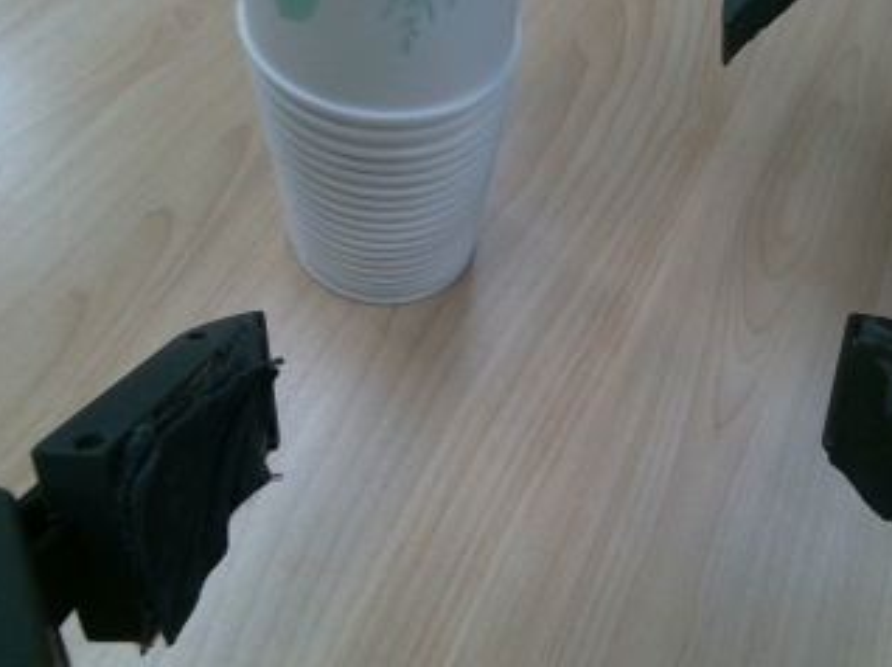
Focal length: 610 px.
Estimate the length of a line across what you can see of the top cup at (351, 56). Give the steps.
Real size ~ 6.2 cm
Edge pixels: (251, 56), (509, 56)
Size in the image = 509 - 251 = 258 px
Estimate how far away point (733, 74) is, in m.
0.31
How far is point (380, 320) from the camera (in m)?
0.22
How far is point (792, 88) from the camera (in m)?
0.31
